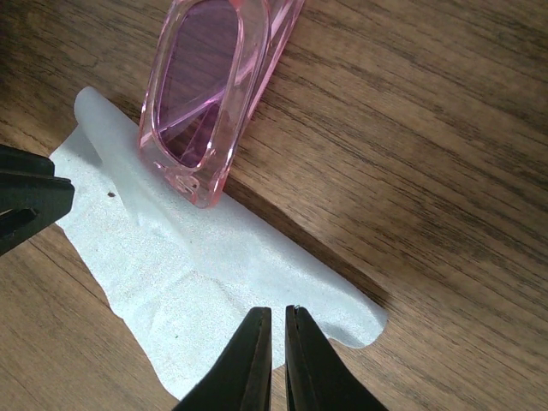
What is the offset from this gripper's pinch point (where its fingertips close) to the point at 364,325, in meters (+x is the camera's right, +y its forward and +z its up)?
(0.031, 0.021, -0.008)

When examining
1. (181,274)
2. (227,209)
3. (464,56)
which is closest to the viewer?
(464,56)

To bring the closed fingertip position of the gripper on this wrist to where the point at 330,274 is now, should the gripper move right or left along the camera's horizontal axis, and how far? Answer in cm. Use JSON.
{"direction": "right", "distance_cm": 1.9}

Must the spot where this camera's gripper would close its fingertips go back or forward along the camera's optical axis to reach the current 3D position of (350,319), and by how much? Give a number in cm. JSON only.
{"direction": "forward", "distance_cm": 2.3}

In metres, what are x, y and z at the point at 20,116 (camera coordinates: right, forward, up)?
(-0.129, 0.169, 0.046)

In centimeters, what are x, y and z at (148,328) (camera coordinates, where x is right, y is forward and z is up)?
(-6.0, 16.0, -5.9)

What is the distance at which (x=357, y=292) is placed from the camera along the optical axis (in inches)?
4.63

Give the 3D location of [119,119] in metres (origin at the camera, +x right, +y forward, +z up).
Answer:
(-0.061, 0.132, 0.034)

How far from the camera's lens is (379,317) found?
0.116m

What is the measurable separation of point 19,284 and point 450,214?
22.6cm

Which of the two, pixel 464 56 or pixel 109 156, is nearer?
pixel 464 56

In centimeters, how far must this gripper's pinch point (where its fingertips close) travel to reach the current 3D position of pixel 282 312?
3.6

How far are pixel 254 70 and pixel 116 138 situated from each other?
0.069 metres

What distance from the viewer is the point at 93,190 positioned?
156mm

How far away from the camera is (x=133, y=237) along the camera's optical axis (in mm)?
153

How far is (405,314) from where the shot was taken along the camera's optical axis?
11.6cm

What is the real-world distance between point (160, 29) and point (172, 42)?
3.1 centimetres

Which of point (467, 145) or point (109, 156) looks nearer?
point (467, 145)

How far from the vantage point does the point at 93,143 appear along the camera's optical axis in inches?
5.37

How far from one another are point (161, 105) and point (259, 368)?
9.2 cm

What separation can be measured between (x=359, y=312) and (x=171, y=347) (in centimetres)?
9.3

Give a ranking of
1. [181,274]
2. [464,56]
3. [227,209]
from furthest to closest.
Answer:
1. [181,274]
2. [227,209]
3. [464,56]

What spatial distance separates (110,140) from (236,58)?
0.069m

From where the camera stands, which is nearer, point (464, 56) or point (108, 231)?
point (464, 56)

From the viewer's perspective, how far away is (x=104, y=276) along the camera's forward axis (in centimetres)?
16.5

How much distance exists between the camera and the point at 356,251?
118 millimetres

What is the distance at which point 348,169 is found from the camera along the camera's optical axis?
11.4 centimetres
